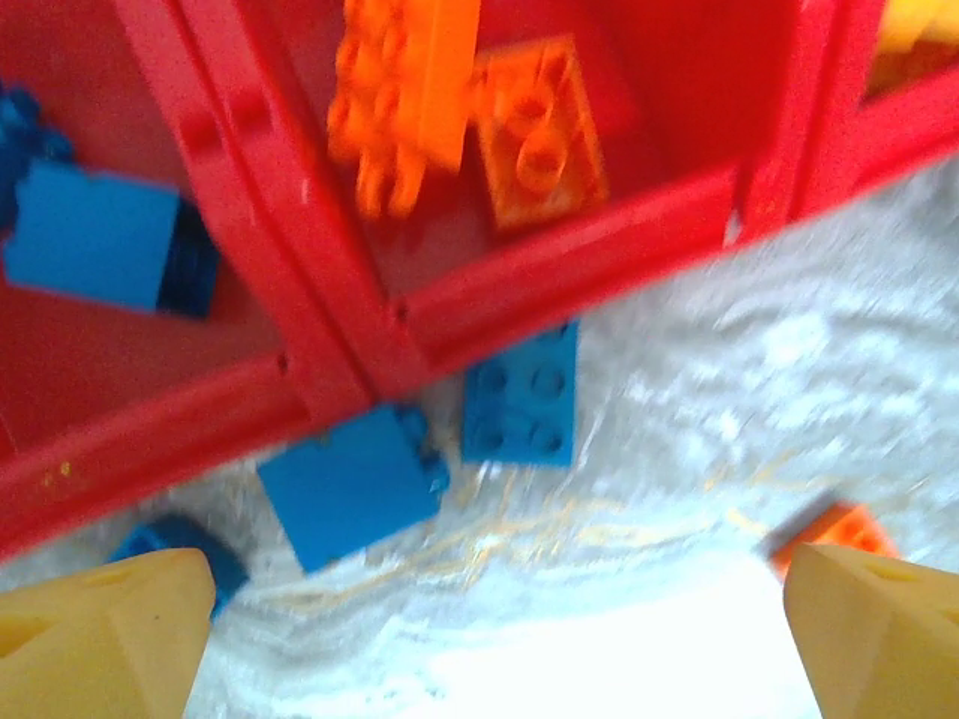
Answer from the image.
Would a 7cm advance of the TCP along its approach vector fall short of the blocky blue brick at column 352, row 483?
No
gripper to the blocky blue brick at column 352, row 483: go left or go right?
Left
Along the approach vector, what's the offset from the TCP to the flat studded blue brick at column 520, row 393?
77mm
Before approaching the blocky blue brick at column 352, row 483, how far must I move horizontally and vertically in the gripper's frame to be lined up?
Left: 36mm, down: 22mm
